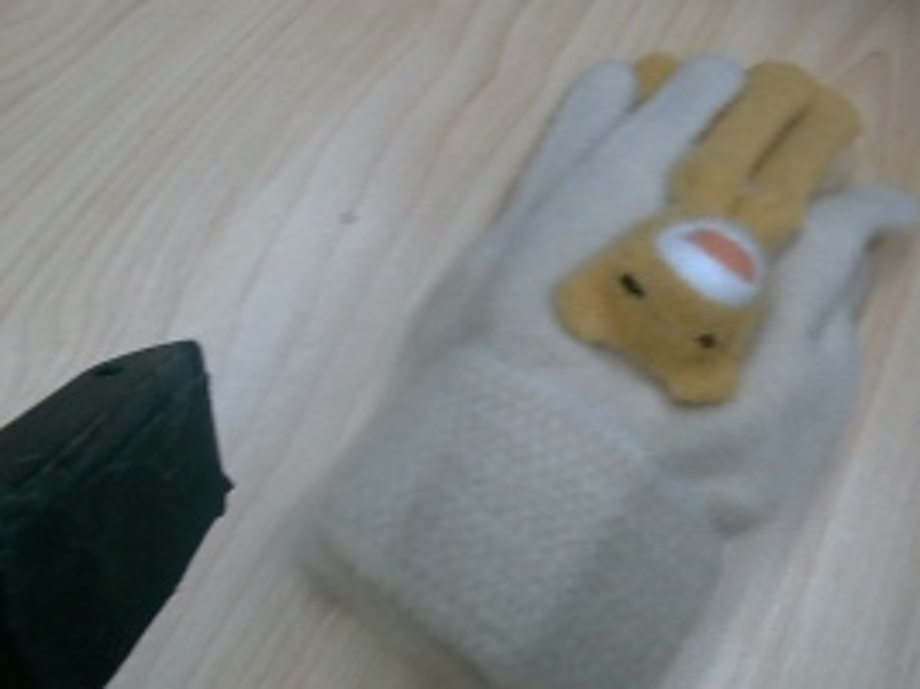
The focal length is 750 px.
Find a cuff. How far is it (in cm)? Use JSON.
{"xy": [559, 535], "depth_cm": 14.1}
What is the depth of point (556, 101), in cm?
23.6
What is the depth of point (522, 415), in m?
0.147
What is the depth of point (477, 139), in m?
0.225
